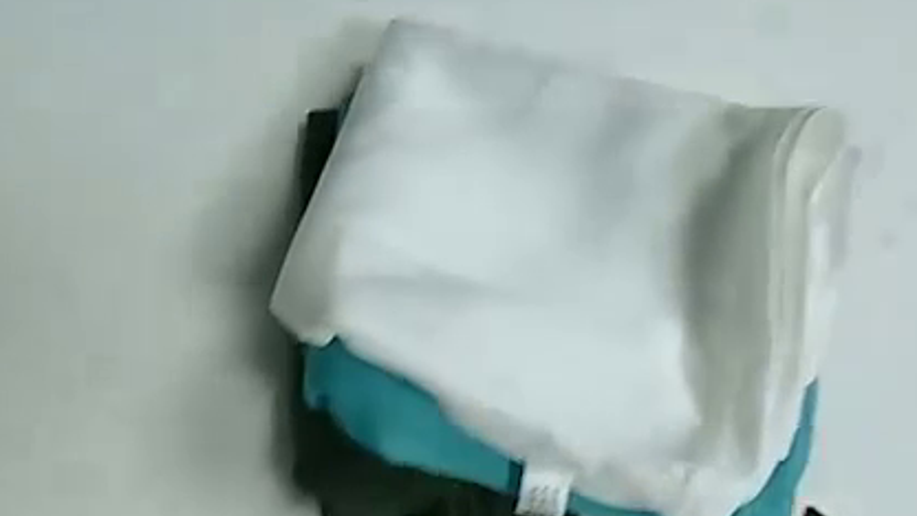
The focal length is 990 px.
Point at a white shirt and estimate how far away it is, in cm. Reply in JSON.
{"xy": [576, 281], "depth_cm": 29.7}
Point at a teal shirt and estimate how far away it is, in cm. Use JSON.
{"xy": [402, 424], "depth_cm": 28.2}
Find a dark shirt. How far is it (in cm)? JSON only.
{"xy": [382, 488], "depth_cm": 30.1}
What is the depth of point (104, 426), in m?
0.311
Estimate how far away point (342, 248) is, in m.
0.274
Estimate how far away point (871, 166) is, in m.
0.400
